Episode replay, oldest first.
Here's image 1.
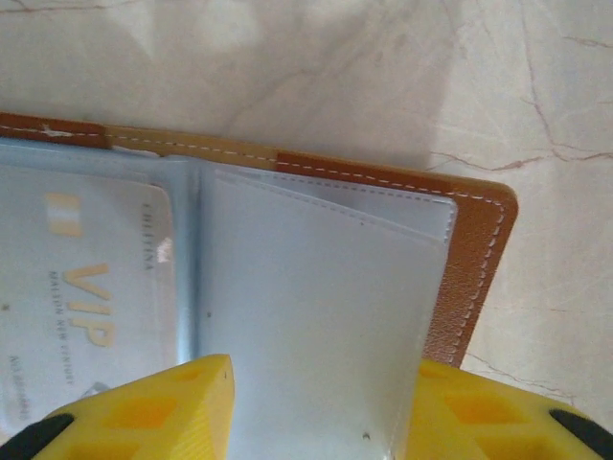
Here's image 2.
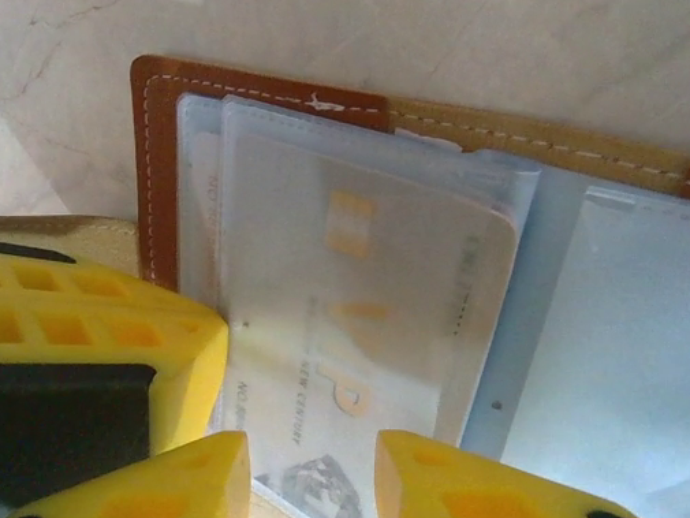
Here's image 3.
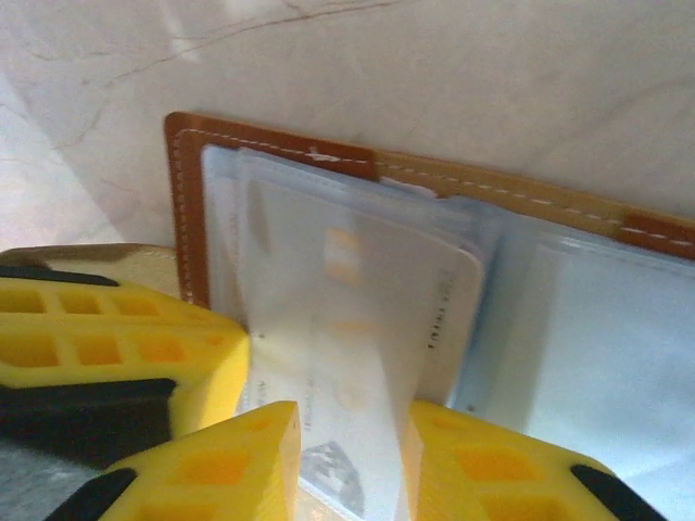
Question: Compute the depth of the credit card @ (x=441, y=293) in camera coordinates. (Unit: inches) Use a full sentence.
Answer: From where the picture was taken, the credit card @ (x=441, y=293) is about 3.2in away.

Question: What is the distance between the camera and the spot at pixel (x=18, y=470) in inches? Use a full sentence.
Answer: The image puts the spot at pixel (x=18, y=470) at a depth of 2.5in.

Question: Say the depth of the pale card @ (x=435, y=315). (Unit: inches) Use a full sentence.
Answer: From the viewpoint of this photo, the pale card @ (x=435, y=315) is 3.3in away.

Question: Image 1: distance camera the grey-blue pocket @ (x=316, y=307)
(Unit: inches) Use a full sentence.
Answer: The distance between the camera and the grey-blue pocket @ (x=316, y=307) comes out to 3.6in.

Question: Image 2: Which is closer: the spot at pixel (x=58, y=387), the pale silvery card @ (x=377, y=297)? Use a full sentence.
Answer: Looking at the spot at pixel (x=58, y=387) and the pale silvery card @ (x=377, y=297), the camera sits closer to the spot at pixel (x=58, y=387).

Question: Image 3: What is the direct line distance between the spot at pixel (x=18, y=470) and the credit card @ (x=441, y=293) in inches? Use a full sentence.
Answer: From the spot at pixel (x=18, y=470) to the credit card @ (x=441, y=293) it is 2.9in.

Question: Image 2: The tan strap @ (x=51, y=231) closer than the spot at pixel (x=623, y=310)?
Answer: No

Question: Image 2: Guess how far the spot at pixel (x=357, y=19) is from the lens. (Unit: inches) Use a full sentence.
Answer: The range from the camera to the spot at pixel (x=357, y=19) is 3.6in.

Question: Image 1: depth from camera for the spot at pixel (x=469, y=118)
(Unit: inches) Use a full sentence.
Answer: Along the camera's viewing axis, the spot at pixel (x=469, y=118) is 3.8in out.

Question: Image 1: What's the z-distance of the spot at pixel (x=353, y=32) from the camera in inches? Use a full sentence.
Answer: The image puts the spot at pixel (x=353, y=32) at a depth of 3.5in.

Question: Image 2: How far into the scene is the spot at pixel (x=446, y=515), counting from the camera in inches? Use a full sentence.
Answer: The distance from the camera to the spot at pixel (x=446, y=515) is 2.5in.

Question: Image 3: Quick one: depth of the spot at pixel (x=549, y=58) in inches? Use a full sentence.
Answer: The spot at pixel (x=549, y=58) appears at a camera distance of 2.7in.

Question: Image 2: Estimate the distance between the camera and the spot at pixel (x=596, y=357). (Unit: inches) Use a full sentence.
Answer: Relative to the camera, the spot at pixel (x=596, y=357) sits at a depth of 3.5in.

